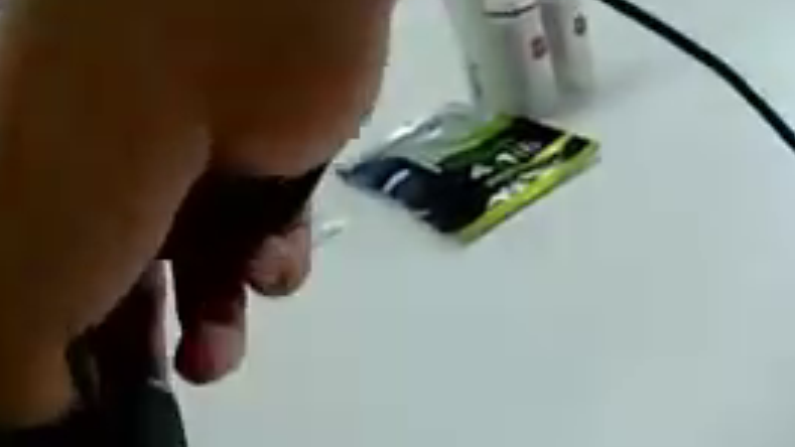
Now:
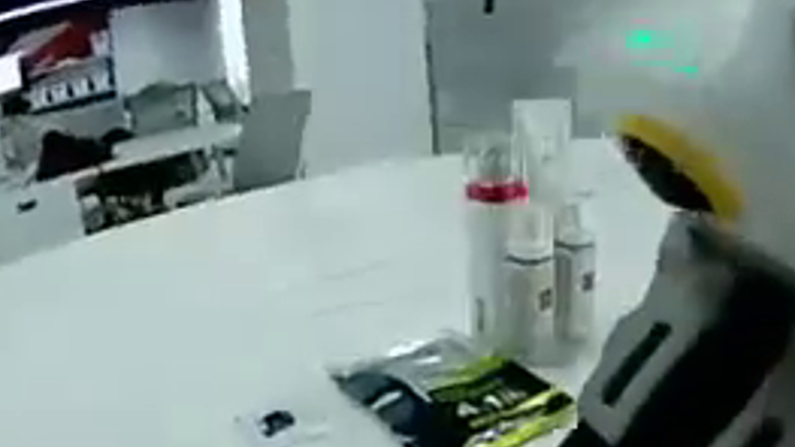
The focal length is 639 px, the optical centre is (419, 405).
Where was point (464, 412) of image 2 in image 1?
[477, 173]
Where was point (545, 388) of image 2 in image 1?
[559, 135]
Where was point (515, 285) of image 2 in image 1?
[504, 40]
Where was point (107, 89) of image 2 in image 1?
out of view
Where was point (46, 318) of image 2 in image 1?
hidden
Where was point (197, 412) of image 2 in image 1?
hidden
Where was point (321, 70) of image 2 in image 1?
out of view
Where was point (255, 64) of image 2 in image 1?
out of view
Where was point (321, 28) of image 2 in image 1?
out of view
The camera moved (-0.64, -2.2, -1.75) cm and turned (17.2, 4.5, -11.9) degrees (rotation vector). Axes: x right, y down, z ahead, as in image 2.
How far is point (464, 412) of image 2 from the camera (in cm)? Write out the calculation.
Match in image 1: (477, 173)
Lens distortion: too large to triangulate
Estimated depth: about 40.9 cm
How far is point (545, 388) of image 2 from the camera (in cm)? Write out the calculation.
Match in image 1: (559, 135)
Lens distortion: too large to triangulate
Estimated depth: about 42.7 cm
